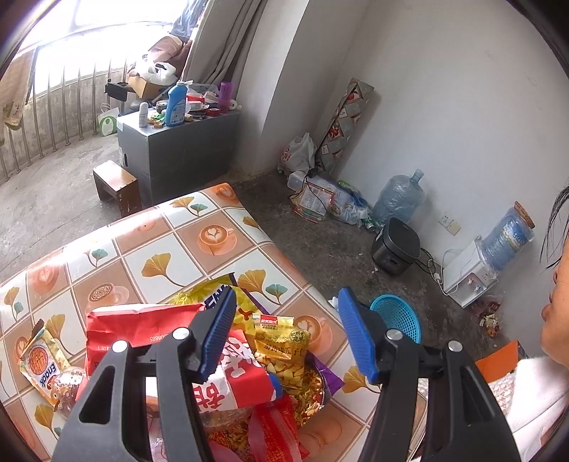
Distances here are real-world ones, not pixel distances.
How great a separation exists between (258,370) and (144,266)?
228mm

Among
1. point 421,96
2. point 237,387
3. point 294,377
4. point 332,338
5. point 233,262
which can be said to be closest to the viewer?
point 237,387

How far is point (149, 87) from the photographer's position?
0.892 m

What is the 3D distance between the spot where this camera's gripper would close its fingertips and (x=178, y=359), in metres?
0.080

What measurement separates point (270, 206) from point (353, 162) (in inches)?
29.85

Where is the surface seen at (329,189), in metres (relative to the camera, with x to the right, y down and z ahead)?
(0.279, -0.303, 1.316)

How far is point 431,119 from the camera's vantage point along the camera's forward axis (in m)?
1.000

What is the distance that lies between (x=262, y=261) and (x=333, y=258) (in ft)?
2.619

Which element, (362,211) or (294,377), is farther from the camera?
(362,211)

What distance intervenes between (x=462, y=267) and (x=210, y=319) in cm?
161.3

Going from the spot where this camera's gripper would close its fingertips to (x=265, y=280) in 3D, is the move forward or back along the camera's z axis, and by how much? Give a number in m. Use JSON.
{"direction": "forward", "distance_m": 0.186}

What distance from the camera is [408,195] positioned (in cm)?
114.1

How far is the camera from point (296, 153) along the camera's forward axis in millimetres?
1327

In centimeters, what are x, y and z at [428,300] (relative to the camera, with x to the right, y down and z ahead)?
(87.8, 37.6, 109.2)

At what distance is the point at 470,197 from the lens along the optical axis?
1049 mm

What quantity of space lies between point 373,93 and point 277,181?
91.8 cm

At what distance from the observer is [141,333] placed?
5.07 inches

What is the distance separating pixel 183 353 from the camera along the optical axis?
0.065 m

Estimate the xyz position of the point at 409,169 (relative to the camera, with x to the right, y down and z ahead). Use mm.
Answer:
(845, -471, 1258)

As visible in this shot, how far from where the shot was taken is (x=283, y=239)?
106.6cm

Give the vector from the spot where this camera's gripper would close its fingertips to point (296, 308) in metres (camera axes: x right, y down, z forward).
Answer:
(0.016, 0.064, 0.169)

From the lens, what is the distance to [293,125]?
4.171 feet

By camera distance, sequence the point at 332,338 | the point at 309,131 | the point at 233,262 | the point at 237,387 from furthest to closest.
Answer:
the point at 309,131 → the point at 233,262 → the point at 332,338 → the point at 237,387

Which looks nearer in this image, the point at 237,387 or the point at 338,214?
the point at 237,387

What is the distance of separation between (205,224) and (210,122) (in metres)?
0.782

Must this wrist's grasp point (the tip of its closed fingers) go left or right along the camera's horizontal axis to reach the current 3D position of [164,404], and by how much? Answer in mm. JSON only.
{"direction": "left", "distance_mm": 33}

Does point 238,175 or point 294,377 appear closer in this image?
point 294,377
